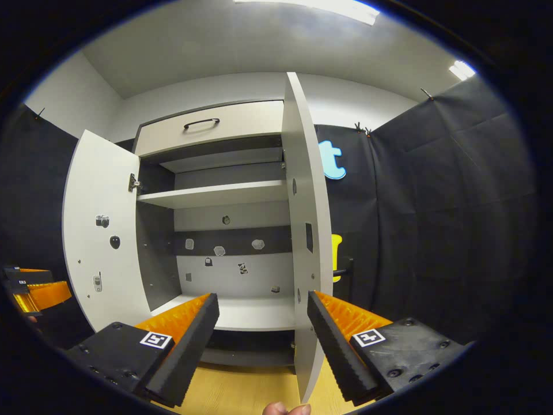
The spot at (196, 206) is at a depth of 26.1 inches.
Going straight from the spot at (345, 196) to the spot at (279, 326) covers 30.8 inches.
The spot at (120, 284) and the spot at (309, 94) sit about 66.1 inches from each other.
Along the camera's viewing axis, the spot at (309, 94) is 47.6 inches out.
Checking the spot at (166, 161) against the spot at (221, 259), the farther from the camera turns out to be the spot at (221, 259).
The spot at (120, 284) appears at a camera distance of 12.0 inches.
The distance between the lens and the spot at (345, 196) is 37.6 inches.
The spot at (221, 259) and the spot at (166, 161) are 18.3 inches apart.
